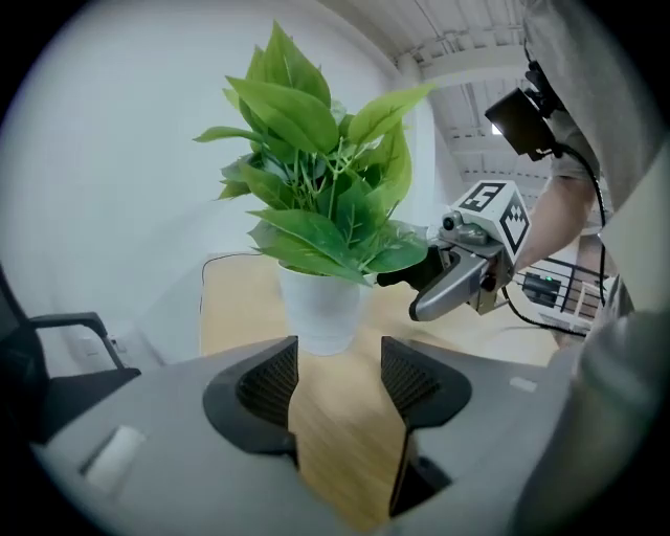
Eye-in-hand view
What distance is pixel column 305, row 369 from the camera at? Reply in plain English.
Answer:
137 millimetres, roughly.
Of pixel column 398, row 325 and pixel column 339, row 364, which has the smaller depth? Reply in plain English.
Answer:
It's pixel column 339, row 364.
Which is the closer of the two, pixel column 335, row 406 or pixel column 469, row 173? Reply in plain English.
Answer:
It's pixel column 335, row 406.
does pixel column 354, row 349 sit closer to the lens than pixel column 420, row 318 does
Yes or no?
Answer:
No.
